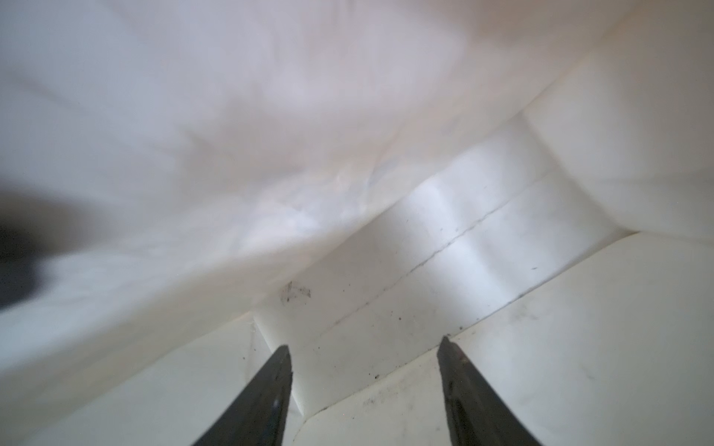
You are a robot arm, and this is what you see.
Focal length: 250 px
Measured from the camera, the farther of the spot at pixel (266, 317) and the spot at pixel (505, 148) is the spot at pixel (266, 317).
Measured from the camera, the farther of the spot at pixel (285, 371) and the spot at pixel (573, 132) is the spot at pixel (573, 132).
From the lens, the spot at pixel (624, 221) is about 0.180 m away.
The distance of the spot at pixel (285, 371) from the spot at pixel (573, 132) is about 0.230 m.
The estimated depth of the spot at pixel (626, 181) from the camera is 0.177 m.
The camera is separated from the spot at pixel (417, 255) by 0.213 m.
